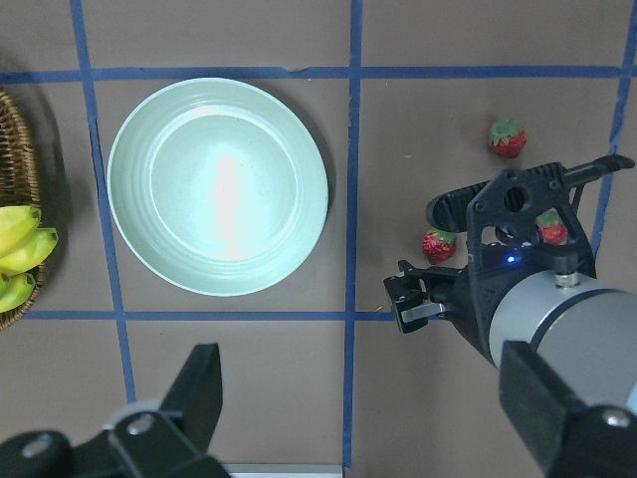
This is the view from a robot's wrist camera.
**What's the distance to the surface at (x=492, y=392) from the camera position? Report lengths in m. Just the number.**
0.511

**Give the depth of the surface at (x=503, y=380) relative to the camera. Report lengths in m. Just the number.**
0.143

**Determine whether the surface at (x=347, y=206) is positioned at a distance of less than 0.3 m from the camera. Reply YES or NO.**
NO.

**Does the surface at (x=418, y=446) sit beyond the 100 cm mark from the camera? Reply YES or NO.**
NO.

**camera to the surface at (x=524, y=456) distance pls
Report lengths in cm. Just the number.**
53.8

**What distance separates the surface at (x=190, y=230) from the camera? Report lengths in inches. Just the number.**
17.6

